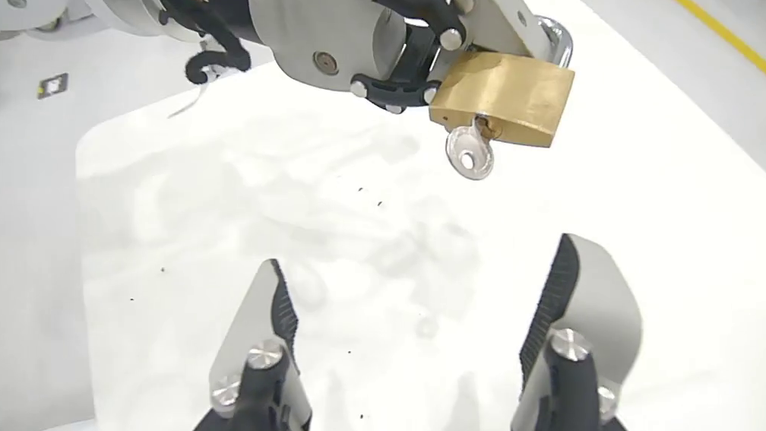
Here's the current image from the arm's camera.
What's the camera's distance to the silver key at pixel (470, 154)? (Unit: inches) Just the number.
5.2
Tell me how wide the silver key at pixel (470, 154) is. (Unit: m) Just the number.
0.016
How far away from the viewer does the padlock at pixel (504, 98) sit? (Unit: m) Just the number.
0.127
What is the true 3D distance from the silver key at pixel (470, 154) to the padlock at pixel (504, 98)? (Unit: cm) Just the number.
2.3
